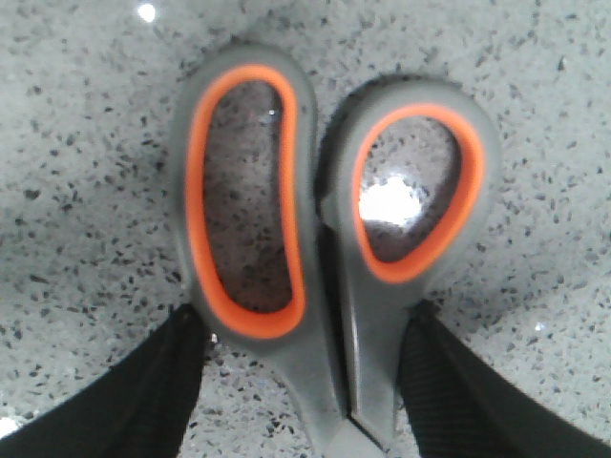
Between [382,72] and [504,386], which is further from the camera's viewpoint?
[382,72]

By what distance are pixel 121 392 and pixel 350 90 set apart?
0.078 m

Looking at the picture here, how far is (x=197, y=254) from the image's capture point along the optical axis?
4.24 inches

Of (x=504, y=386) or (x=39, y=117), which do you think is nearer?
(x=504, y=386)

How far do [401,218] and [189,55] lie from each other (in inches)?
2.49

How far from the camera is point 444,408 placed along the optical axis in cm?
9.5

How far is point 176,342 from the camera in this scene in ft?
0.315

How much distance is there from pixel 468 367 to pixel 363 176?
1.93 inches

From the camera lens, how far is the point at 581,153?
0.118 m

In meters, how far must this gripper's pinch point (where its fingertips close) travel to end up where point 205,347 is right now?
0.025

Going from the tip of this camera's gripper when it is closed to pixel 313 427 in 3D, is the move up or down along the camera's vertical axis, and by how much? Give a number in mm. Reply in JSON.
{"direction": "down", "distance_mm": 21}

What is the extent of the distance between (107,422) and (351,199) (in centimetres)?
6.5

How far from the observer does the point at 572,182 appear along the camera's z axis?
0.393 ft

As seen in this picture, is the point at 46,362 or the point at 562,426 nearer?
the point at 562,426

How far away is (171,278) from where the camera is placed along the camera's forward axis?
11.7 cm

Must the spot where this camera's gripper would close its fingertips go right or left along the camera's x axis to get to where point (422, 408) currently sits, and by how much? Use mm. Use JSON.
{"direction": "right", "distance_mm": 27}

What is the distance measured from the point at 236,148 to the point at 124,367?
5.3 cm

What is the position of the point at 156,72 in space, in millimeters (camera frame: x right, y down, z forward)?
(-34, -31, 106)

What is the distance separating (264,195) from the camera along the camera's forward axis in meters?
0.114

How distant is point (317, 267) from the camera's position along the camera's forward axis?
0.363 ft

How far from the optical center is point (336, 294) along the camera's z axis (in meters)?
0.116

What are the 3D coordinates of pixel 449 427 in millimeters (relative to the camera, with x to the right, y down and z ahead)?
(28, 42, 92)

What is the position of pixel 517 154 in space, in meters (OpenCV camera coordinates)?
(0.052, -0.014, 0.117)

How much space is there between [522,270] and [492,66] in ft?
0.172

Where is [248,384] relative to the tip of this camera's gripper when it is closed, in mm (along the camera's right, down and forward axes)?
(-15, 13, 8)
